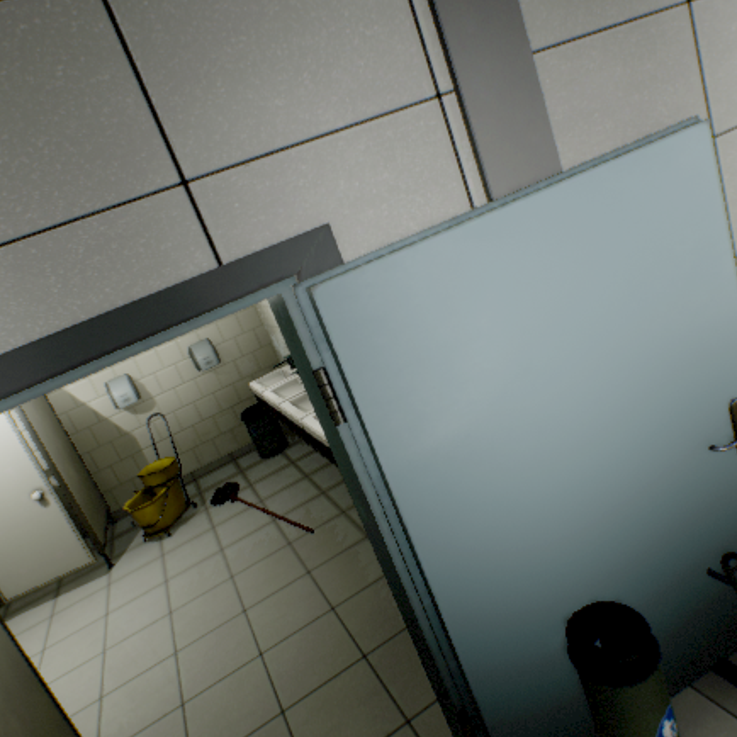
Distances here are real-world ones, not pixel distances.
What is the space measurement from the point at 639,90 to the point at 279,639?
3.33 m

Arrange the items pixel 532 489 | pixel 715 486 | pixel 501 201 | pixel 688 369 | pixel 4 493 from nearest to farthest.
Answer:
pixel 501 201, pixel 532 489, pixel 688 369, pixel 715 486, pixel 4 493

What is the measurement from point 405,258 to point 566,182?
1.88 feet

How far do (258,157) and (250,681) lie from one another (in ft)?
9.45

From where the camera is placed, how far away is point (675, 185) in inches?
71.3

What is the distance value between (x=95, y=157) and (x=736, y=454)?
2.34 meters

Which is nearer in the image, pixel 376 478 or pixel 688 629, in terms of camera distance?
pixel 376 478

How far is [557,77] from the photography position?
6.00ft

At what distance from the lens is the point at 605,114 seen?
193 centimetres

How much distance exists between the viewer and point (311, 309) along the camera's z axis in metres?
1.53

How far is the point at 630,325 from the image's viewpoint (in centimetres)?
184

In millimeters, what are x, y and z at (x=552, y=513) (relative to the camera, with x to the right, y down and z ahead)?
(616, 488, 1852)

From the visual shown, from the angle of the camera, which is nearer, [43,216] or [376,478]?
[43,216]

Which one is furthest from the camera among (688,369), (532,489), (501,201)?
(688,369)

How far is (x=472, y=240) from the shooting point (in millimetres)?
1601

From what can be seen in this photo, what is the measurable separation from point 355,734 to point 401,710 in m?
0.24

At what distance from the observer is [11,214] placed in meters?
1.25

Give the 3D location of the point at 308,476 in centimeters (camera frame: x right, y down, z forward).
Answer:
(-61, 107, 537)

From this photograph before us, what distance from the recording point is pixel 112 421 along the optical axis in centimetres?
597

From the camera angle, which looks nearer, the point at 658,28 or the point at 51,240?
the point at 51,240

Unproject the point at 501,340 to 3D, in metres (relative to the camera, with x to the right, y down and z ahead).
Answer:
(0.40, -0.09, 1.68)

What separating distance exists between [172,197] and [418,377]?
32.9 inches

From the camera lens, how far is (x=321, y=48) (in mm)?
1499
